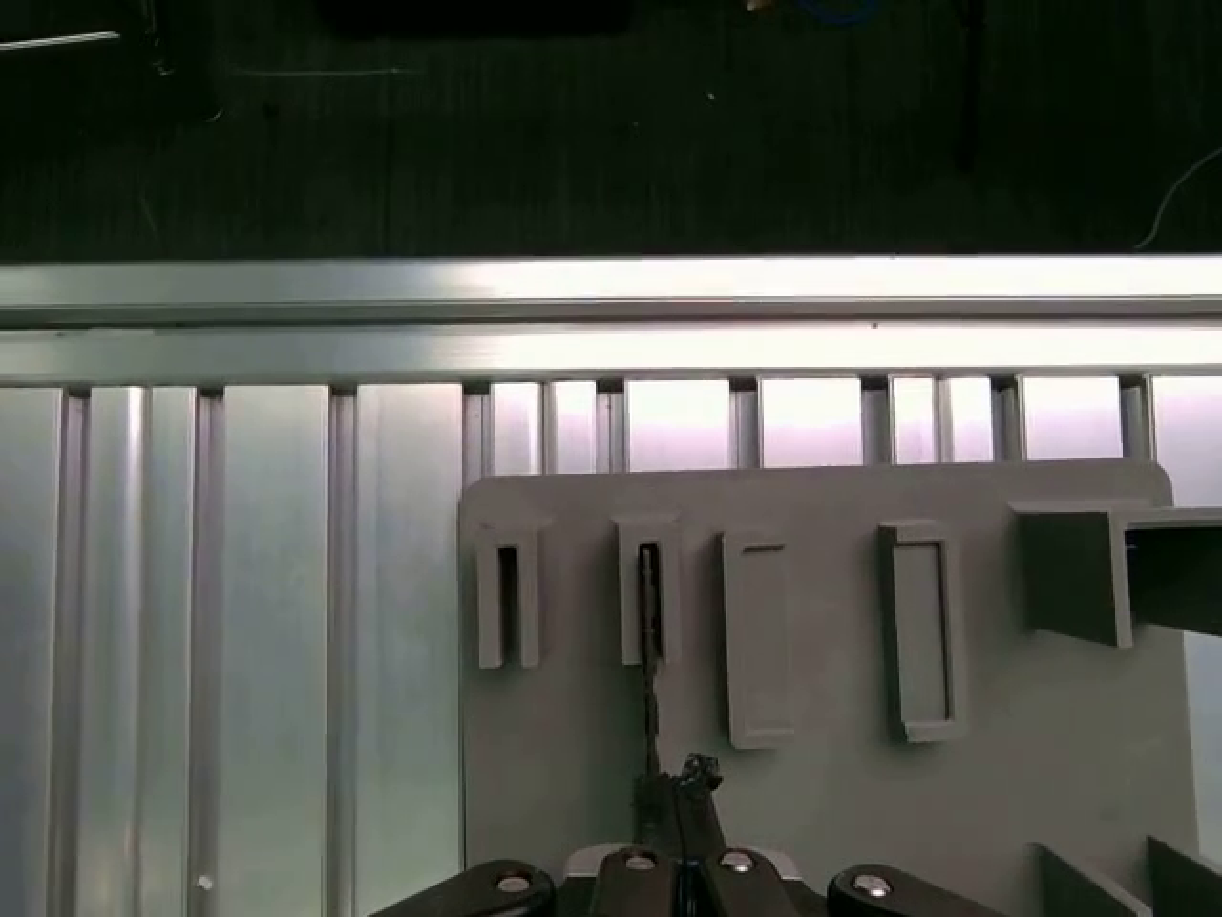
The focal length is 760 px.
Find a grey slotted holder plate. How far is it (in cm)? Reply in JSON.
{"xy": [927, 736], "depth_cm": 20.3}
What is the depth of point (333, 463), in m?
0.221
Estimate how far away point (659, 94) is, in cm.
103.9
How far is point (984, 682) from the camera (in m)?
0.216
